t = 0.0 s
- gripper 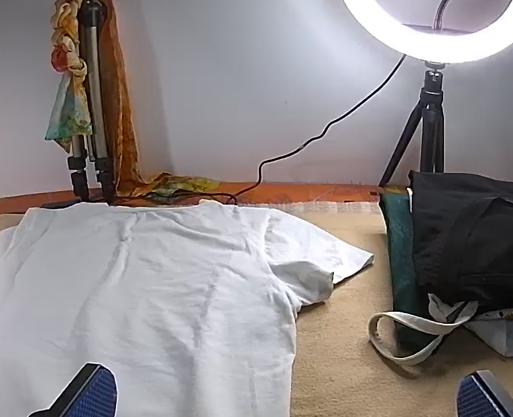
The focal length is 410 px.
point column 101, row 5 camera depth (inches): 20
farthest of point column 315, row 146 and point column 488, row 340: point column 315, row 146
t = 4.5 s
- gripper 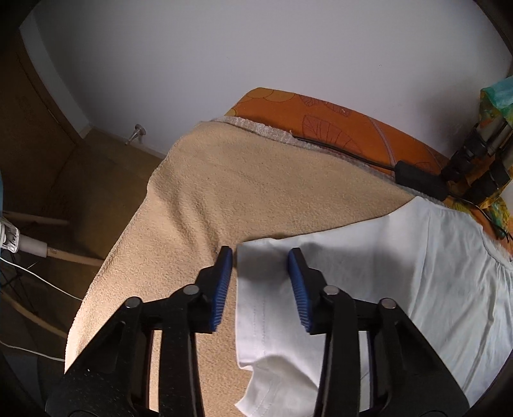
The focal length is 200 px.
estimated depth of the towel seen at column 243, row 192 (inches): 5
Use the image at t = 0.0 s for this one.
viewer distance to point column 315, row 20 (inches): 21
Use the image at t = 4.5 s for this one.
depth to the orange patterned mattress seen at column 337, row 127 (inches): 7
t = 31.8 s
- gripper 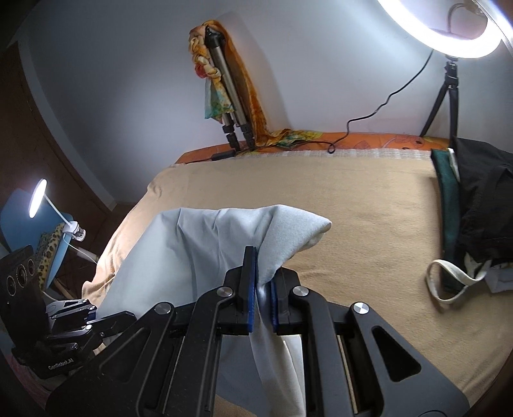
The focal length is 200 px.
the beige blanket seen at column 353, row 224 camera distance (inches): 10
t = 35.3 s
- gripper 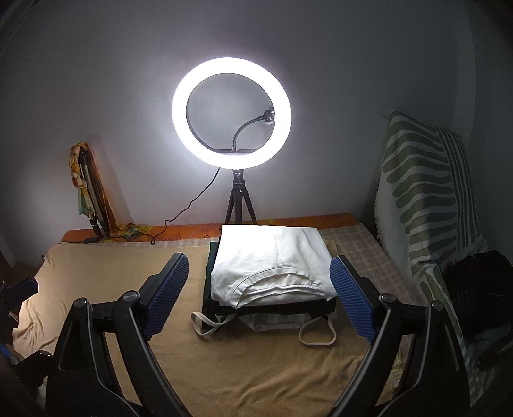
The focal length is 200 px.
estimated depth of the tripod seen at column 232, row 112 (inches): 18
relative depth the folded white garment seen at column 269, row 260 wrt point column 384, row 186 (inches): -8
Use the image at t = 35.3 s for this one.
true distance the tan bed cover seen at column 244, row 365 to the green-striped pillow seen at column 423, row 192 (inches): 26
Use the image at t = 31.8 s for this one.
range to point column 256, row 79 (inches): 16
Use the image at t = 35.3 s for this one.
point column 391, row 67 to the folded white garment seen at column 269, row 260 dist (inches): 28
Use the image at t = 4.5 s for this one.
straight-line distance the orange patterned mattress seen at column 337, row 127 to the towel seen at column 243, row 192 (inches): 5
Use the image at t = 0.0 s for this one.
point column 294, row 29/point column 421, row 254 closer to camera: point column 421, row 254
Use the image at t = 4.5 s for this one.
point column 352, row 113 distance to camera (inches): 7
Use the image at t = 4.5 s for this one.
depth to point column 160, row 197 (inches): 5
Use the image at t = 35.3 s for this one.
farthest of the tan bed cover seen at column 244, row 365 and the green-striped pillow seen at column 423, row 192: green-striped pillow
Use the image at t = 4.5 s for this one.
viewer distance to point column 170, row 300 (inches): 3
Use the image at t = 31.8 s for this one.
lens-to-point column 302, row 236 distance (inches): 4
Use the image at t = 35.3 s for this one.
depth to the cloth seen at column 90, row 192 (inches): 18
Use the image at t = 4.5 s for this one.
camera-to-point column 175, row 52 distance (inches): 9
